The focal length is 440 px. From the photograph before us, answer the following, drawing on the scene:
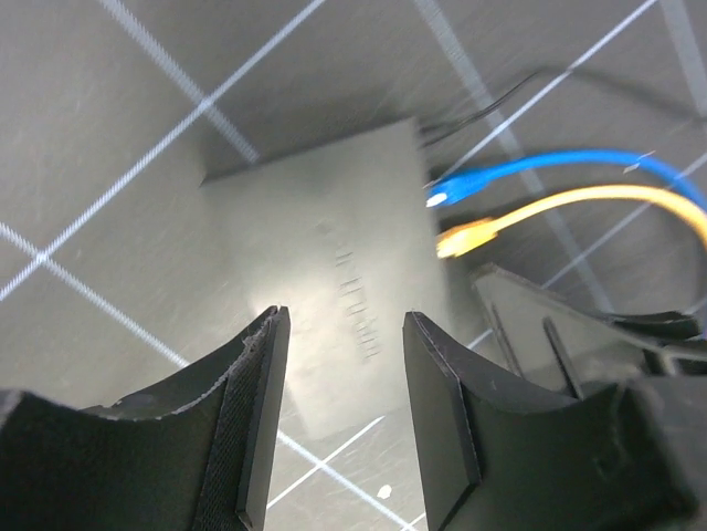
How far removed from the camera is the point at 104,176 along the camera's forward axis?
0.652 ft

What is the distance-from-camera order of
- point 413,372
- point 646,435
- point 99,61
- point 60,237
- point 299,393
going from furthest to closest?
point 299,393 → point 60,237 → point 99,61 → point 413,372 → point 646,435

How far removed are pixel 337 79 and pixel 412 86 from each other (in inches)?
1.48

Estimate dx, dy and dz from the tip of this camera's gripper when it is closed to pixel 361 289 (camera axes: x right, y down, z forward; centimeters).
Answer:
(0.7, -0.7, 7.1)

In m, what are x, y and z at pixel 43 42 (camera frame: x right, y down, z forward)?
(-0.127, -0.092, 0.175)

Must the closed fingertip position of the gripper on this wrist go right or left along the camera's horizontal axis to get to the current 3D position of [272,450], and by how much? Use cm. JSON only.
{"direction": "left", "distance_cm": 2.1}

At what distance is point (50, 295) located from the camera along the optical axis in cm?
21.4

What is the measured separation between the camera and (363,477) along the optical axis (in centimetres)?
30.7

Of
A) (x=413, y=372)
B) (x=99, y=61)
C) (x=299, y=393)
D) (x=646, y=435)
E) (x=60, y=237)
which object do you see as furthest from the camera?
(x=299, y=393)

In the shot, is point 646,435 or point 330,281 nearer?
point 646,435

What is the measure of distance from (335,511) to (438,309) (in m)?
0.183

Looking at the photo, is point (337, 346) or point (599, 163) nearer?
point (337, 346)

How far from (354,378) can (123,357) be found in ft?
0.415

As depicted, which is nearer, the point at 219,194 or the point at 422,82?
the point at 219,194

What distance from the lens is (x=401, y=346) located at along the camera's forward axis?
0.239m

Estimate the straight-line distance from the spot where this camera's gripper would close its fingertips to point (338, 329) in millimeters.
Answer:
78

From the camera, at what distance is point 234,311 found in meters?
0.238

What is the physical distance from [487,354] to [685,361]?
11.7 centimetres

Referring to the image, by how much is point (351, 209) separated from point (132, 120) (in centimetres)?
10.6

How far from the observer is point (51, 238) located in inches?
8.03

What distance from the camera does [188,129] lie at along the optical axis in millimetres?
199

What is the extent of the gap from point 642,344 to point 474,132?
12.9 cm

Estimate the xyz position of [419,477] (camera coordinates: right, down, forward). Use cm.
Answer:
(4.8, 15.4, 31.8)

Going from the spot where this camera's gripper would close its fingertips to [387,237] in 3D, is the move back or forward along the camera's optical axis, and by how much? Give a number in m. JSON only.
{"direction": "forward", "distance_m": 0.063}

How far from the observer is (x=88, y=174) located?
0.647ft

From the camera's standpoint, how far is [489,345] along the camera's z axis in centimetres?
28.5

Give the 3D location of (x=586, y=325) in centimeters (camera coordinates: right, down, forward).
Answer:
(10.9, 2.7, 20.3)
